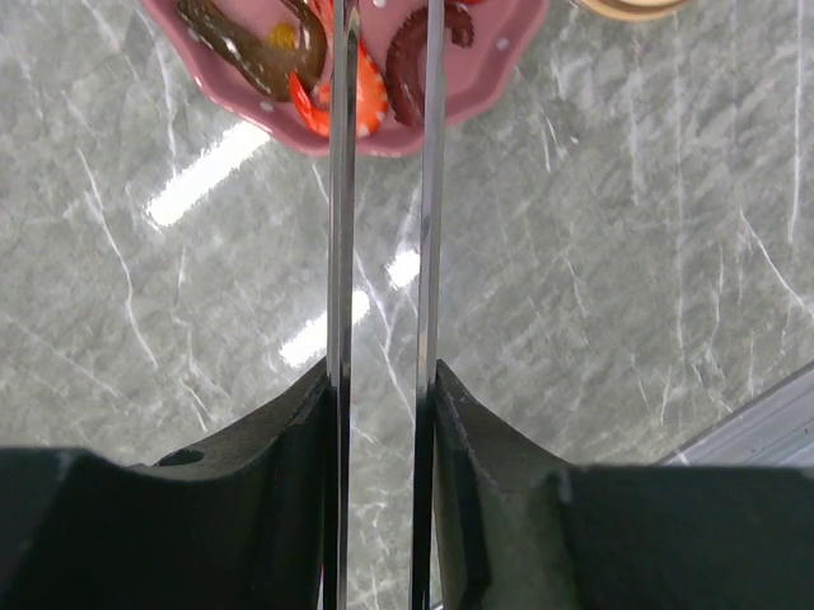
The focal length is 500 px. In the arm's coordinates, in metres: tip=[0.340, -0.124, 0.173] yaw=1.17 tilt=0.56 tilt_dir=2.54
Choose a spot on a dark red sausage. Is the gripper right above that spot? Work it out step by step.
Dark red sausage: at (402, 81)
Going straight down, the gripper lands at: (364, 249)
Offset right in the picture ≈ 0.020 m
Offset up in the picture ≈ 0.091 m
Picture right, in the arm's axes = (cos(yaw), sin(yaw)) = (cos(1.17), sin(1.17)) = (0.390, 0.921)
Picture up, in the arm's axes = (-sin(yaw), cos(yaw)) = (-0.921, 0.390)
Move = offset right · picture right + offset up · picture up = 0.020 · (0.390, 0.921) + 0.091 · (-0.921, 0.390) = (-0.076, 0.054) m
Target = tip + move = (0.340, -0.124) + (-0.076, 0.054) = (0.264, -0.070) m
Length of the move = √((-0.076)² + 0.054²) = 0.093 m
Lined up (within 0.02 m)? 0.093 ≥ 0.02, so no
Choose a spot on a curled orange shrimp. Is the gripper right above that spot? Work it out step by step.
Curled orange shrimp: at (372, 92)
Going straight down, the gripper lands at: (364, 249)
Offset right in the picture ≈ 0.005 m
Offset up in the picture ≈ 0.087 m
Picture right, in the arm's axes = (cos(yaw), sin(yaw)) = (cos(1.17), sin(1.17)) = (0.390, 0.921)
Picture up, in the arm's axes = (-sin(yaw), cos(yaw)) = (-0.921, 0.390)
Move = offset right · picture right + offset up · picture up = 0.005 · (0.390, 0.921) + 0.087 · (-0.921, 0.390) = (-0.078, 0.039) m
Target = tip + move = (0.340, -0.124) + (-0.078, 0.039) = (0.262, -0.085) m
Length of the move = √((-0.078)² + 0.039²) = 0.087 m
Lined up (within 0.02 m)? 0.087 ≥ 0.02, so no
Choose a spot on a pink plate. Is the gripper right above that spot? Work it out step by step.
Pink plate: at (506, 24)
Going straight down, the gripper lands at: (364, 249)
Offset right in the picture ≈ 0.074 m
Offset up in the picture ≈ 0.120 m
Picture right, in the arm's axes = (cos(yaw), sin(yaw)) = (cos(1.17), sin(1.17)) = (0.390, 0.921)
Picture up, in the arm's axes = (-sin(yaw), cos(yaw)) = (-0.921, 0.390)
Move = offset right · picture right + offset up · picture up = 0.074 · (0.390, 0.921) + 0.120 · (-0.921, 0.390) = (-0.082, 0.115) m
Target = tip + move = (0.340, -0.124) + (-0.082, 0.115) = (0.258, -0.009) m
Length of the move = √((-0.082)² + 0.115²) = 0.141 m
Lined up (within 0.02 m)? 0.141 ≥ 0.02, so no
